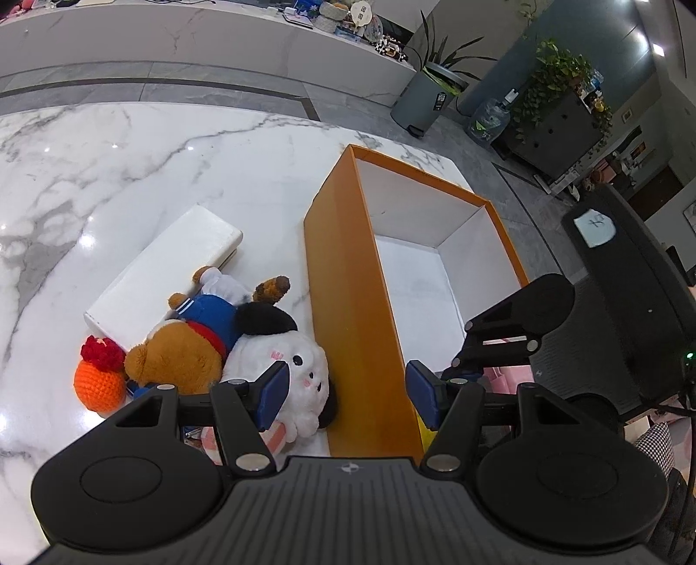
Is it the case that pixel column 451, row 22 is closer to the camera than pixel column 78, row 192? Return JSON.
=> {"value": false}
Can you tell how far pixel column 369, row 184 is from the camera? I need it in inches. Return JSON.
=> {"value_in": 13.0}
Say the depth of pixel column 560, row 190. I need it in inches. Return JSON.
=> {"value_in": 110.2}
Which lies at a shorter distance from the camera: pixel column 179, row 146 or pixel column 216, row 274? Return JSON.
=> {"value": "pixel column 216, row 274"}
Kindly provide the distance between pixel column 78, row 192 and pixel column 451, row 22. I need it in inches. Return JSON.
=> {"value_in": 83.1}
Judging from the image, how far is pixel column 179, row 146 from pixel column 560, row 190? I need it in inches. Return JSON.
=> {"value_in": 141.2}
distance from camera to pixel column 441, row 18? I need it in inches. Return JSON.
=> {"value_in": 53.6}
